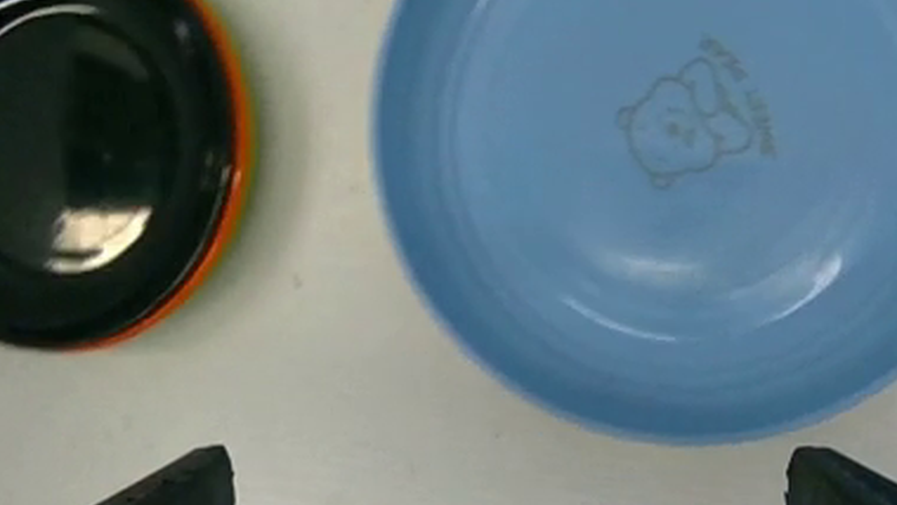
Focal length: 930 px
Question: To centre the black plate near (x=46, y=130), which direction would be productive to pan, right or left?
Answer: Left.

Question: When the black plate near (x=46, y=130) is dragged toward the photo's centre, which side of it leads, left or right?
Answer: Right.

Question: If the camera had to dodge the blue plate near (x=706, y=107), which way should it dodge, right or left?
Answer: Left.

